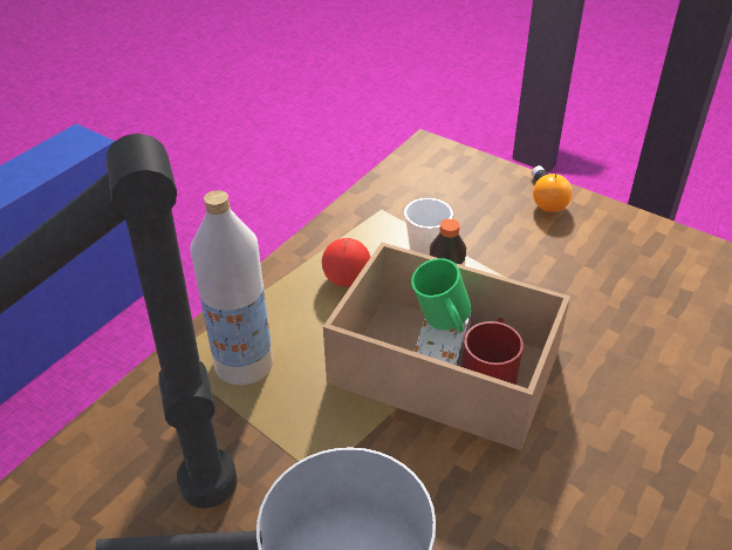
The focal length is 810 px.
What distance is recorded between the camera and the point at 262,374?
1.214 metres

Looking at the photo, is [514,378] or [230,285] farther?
[514,378]

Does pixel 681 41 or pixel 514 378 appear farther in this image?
pixel 681 41

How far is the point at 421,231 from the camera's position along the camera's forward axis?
4.404 ft

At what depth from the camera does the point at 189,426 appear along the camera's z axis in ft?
3.113

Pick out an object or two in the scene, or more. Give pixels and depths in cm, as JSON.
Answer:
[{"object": "cup", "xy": [424, 217], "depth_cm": 141.0}, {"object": "mug", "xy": [445, 304], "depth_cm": 111.5}, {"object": "bottle", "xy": [232, 293], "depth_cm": 108.5}]

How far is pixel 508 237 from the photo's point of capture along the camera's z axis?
4.772 ft

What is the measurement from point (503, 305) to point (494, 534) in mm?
350

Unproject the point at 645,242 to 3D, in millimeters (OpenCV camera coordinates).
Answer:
(504, -59, 1441)

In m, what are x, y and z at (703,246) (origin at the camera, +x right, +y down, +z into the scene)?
(0.605, -0.050, 1.430)

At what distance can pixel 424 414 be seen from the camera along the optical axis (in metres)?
1.155

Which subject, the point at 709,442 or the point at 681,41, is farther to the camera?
the point at 681,41

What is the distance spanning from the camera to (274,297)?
4.415ft

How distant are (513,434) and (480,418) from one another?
4.9cm

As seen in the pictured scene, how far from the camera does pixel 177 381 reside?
910mm

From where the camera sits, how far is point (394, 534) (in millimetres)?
1020

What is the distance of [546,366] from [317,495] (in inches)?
14.02

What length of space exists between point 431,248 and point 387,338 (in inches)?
6.19
